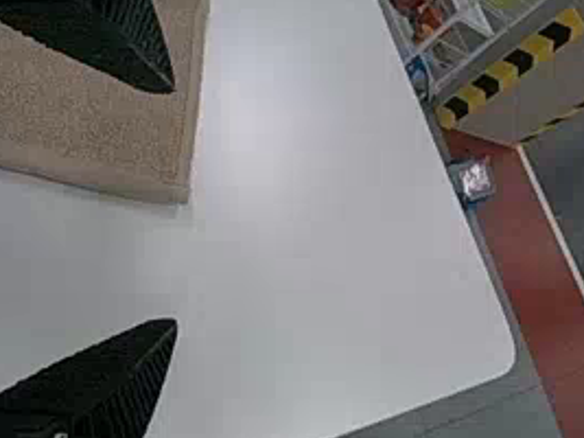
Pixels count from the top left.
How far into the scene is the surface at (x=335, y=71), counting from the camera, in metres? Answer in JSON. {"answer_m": 0.486}
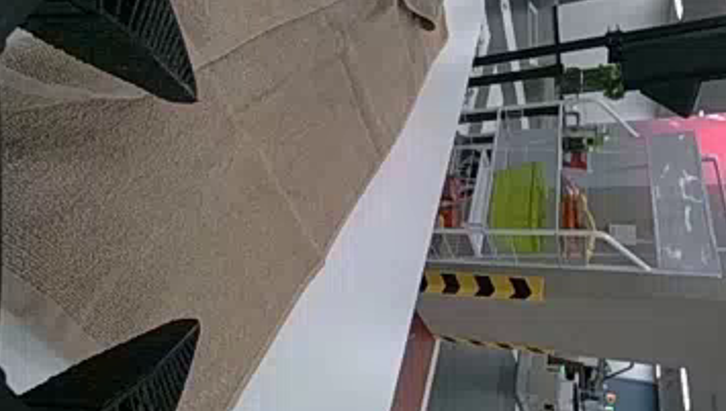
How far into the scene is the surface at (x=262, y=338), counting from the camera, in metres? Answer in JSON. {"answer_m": 0.376}
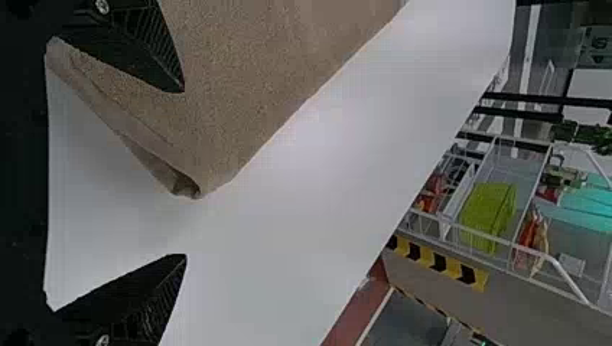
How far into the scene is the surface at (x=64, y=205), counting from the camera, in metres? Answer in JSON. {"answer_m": 0.215}
